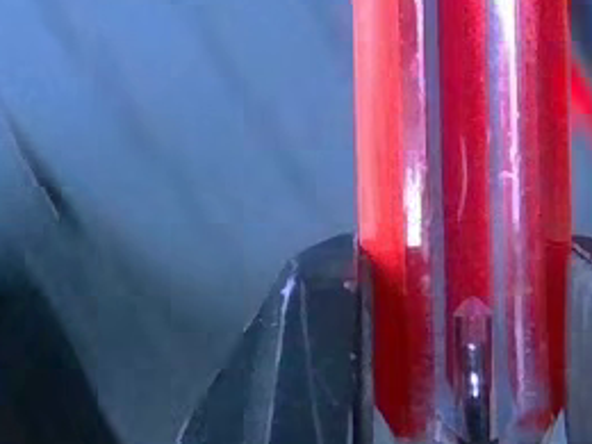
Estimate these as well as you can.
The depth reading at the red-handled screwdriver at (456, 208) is 92mm.
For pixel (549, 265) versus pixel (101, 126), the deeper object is pixel (101, 126).
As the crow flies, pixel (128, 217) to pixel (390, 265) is 146mm.
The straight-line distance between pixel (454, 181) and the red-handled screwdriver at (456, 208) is 3mm.
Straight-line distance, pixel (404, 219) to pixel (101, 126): 143mm.
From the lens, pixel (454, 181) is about 91mm away.
